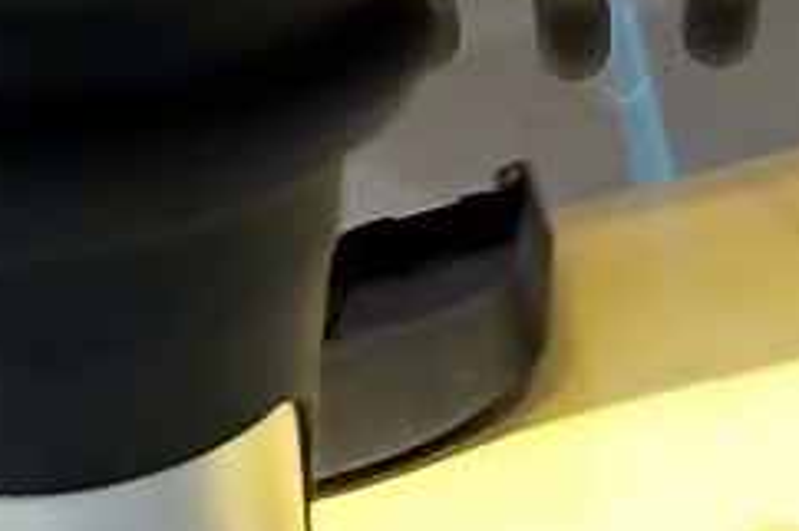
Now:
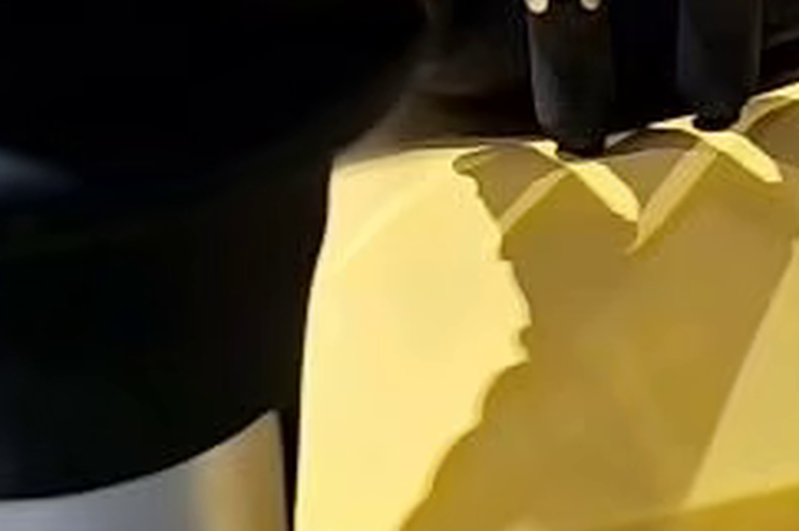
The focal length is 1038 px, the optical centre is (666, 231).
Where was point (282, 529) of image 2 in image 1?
on the gripper
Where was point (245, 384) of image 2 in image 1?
on the gripper
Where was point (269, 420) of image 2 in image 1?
on the gripper
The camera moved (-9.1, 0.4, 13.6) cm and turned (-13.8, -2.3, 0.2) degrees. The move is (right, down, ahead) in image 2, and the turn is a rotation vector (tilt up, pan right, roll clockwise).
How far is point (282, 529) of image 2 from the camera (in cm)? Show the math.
Same point in image 1: it moves with the camera, so can't triangulate
Estimated depth ≈ 7.6 cm
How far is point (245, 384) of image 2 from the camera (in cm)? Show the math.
Same point in image 1: it moves with the camera, so can't triangulate
Estimated depth ≈ 6.7 cm
